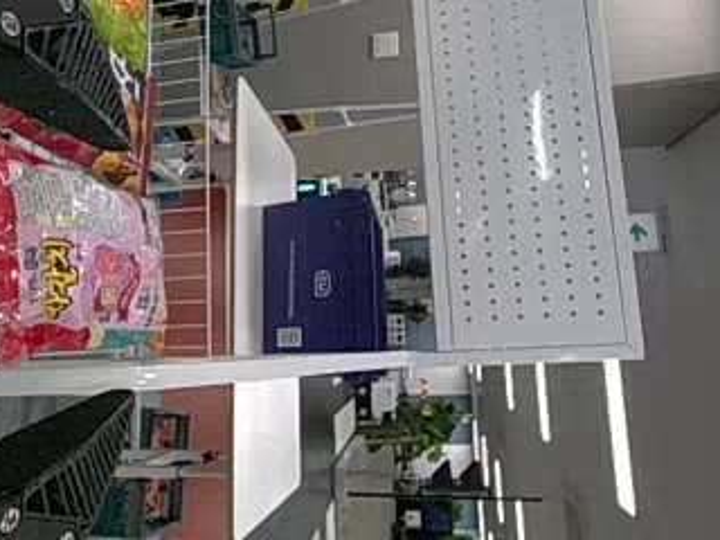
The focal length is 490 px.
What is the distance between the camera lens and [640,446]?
326.6 centimetres

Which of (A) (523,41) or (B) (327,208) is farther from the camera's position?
(B) (327,208)

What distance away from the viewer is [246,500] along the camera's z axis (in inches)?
44.73

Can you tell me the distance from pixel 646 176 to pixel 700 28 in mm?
1017

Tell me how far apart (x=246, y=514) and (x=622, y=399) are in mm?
3169

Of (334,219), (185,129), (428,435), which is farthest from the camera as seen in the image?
(428,435)

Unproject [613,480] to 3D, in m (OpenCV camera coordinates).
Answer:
(1.750, 1.464, 3.516)

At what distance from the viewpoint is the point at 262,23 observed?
2406mm

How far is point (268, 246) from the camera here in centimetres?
143.5

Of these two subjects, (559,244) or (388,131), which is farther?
(388,131)

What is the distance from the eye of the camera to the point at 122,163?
481 mm

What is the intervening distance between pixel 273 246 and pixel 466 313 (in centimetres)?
100.9

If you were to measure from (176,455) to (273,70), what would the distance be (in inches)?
72.54

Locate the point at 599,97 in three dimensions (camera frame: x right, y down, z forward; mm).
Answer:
(242, -175, 511)

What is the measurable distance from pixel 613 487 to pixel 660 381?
986mm

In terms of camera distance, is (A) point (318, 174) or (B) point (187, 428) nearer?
(B) point (187, 428)

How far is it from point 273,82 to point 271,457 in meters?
1.842

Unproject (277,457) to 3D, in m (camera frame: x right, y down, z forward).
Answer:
(-0.234, 0.530, 1.365)

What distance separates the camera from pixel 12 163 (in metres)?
0.350

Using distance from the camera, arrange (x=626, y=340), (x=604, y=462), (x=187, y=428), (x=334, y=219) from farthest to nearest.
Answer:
1. (x=604, y=462)
2. (x=187, y=428)
3. (x=334, y=219)
4. (x=626, y=340)

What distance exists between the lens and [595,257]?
489 millimetres

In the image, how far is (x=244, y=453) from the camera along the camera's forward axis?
1.143m

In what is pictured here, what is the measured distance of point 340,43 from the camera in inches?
93.91
